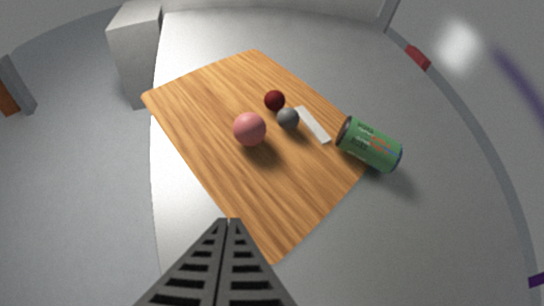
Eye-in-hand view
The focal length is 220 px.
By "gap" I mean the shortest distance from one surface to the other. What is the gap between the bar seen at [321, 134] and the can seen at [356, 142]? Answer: 8 millimetres
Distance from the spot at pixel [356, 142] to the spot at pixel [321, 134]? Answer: 75 millimetres
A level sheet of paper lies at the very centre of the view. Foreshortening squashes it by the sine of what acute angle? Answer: 55°
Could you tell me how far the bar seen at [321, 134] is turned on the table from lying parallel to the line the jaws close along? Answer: 62°
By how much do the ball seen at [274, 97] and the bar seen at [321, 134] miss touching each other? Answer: 23 millimetres
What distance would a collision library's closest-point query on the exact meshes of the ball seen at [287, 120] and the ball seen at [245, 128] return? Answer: 32 millimetres
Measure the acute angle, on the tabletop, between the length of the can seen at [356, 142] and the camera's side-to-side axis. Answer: 26°
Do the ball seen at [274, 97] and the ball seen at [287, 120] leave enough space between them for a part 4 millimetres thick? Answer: yep
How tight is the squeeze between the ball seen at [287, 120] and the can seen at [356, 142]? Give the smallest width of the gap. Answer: 78 millimetres
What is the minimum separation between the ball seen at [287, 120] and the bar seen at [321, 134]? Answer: 20 millimetres
